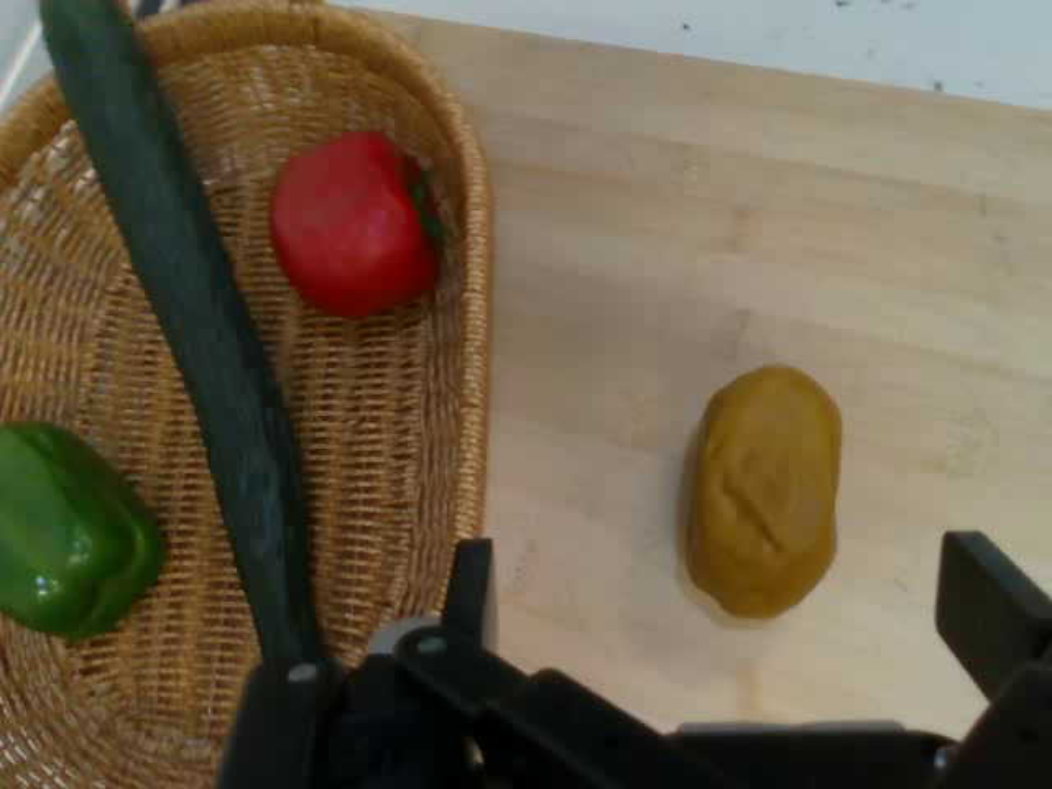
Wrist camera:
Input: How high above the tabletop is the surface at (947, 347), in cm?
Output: 0.0 cm
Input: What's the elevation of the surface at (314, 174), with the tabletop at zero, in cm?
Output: 7.3 cm
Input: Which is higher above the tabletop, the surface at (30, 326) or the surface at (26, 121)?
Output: the surface at (26, 121)
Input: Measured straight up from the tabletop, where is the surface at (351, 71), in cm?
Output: 5.2 cm
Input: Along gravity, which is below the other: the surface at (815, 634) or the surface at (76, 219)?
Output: the surface at (815, 634)
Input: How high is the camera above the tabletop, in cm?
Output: 38.7 cm
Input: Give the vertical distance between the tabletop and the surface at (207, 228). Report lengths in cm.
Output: 6.6 cm
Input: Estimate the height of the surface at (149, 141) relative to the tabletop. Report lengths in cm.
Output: 8.6 cm
